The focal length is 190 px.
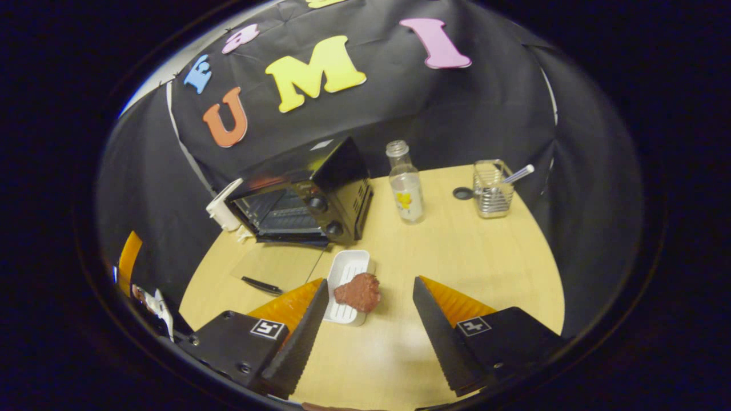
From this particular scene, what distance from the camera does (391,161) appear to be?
0.326m

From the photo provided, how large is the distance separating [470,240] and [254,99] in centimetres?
87.4

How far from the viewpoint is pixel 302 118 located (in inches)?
21.90

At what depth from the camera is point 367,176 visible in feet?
1.711

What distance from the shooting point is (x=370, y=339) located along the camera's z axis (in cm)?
22.0

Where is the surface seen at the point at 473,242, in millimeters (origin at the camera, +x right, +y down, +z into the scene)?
(207, 72, 310)

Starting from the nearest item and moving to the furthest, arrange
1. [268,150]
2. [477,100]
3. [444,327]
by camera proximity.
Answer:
[444,327]
[477,100]
[268,150]

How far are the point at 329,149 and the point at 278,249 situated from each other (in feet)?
1.119

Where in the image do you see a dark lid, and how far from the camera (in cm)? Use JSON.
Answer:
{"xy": [462, 193], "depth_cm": 42.4}

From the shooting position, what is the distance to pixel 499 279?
0.749 ft

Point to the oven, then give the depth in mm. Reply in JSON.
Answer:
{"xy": [308, 191], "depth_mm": 312}

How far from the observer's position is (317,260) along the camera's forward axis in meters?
0.402

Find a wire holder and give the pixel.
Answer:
(491, 191)

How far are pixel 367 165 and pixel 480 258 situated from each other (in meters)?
0.518

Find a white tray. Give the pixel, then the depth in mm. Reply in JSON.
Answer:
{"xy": [348, 274], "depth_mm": 340}

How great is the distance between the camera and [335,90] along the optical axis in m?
0.477

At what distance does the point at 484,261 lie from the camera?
269mm

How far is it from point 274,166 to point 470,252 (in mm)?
534

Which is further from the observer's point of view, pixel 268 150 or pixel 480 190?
pixel 268 150

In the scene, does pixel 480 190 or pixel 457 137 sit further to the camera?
pixel 457 137

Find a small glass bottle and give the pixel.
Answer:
[404, 185]

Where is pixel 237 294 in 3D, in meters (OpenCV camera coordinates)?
(-0.365, 0.273, 0.366)
